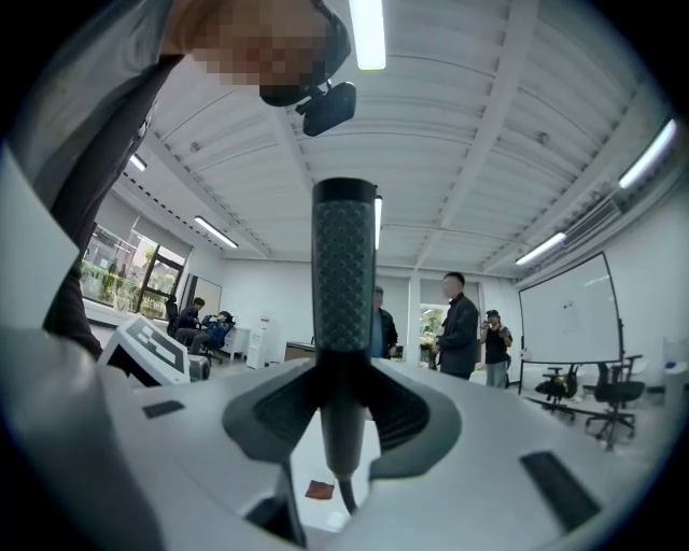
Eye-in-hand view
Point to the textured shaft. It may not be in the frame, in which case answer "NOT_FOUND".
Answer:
(x=345, y=269)
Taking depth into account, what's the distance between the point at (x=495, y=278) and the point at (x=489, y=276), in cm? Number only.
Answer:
21
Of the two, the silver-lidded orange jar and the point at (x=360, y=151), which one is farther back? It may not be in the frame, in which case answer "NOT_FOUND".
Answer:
NOT_FOUND
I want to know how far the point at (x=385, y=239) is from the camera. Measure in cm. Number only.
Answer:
301
